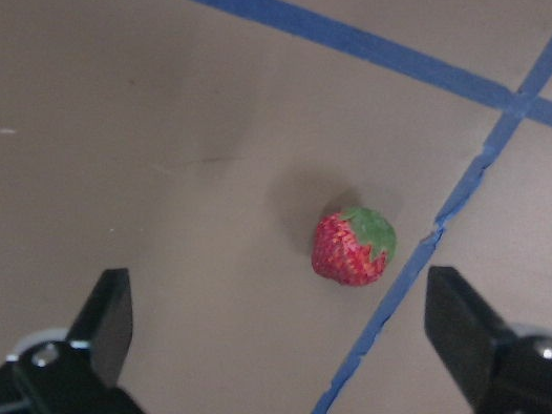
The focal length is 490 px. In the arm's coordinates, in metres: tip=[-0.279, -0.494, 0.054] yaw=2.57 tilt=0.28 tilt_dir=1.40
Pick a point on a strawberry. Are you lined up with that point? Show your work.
Strawberry: at (355, 240)
Where the gripper would land: (256, 197)
Offset right in the image ≈ 0.035 m
Offset up in the image ≈ -0.008 m
Image right, in the arm's axes = (cos(yaw), sin(yaw)) = (cos(2.57), sin(2.57)) = (-0.841, 0.541)
Image up, in the arm's axes = (-sin(yaw), cos(yaw)) = (-0.541, -0.841)
Move = offset right × image right + offset up × image up = 0.035 × (-0.841, 0.541) + (-0.008) × (-0.541, -0.841) = (-0.025, 0.026) m
Goal = tip + move = (-0.279, -0.494) + (-0.025, 0.026) = (-0.304, -0.468) m
Distance to move = √((-0.025)² + 0.026²) = 0.036 m
Lined up (within 0.02 m)? 0.036 ≥ 0.02, so no
